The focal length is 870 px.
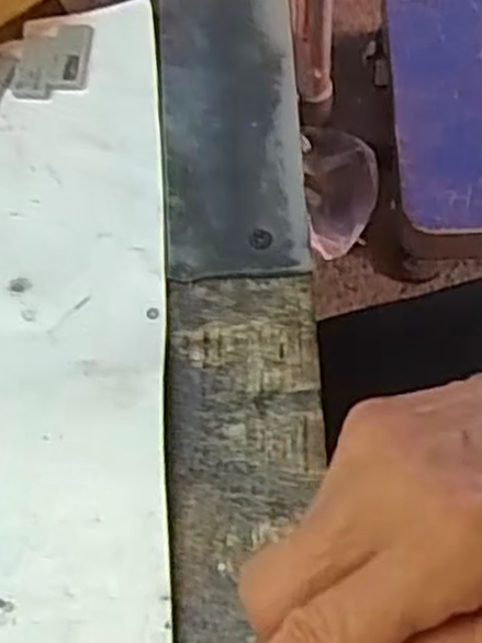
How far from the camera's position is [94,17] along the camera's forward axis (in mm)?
367

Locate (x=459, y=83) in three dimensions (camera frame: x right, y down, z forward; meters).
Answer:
(0.259, -0.279, 1.041)

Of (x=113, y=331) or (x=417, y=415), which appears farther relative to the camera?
(x=113, y=331)

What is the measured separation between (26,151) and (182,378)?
0.376 feet

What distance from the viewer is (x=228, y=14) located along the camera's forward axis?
364 millimetres

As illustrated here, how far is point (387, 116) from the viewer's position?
1191mm

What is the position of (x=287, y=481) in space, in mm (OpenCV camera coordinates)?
(15, 51, 275)

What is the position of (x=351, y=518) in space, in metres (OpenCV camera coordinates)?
(0.025, 0.044, 0.188)

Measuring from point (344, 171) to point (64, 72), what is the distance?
736 mm

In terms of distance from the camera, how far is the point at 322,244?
3.185 feet

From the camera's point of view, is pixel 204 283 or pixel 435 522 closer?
pixel 435 522

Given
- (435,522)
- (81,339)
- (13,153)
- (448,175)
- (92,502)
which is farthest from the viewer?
(448,175)

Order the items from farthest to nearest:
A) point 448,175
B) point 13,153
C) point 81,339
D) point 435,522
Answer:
1. point 448,175
2. point 13,153
3. point 81,339
4. point 435,522

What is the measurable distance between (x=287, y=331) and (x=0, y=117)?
0.481 ft

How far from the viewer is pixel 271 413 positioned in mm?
287

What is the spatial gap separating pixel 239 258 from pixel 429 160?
2.529ft

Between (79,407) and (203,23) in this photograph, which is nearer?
(79,407)

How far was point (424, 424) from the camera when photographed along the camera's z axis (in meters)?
0.197

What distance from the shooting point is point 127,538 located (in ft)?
0.860

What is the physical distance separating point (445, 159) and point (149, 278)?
31.13 inches

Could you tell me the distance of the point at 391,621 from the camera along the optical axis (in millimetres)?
171

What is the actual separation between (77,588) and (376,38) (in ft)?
3.779

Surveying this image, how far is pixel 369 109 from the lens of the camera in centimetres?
117.4
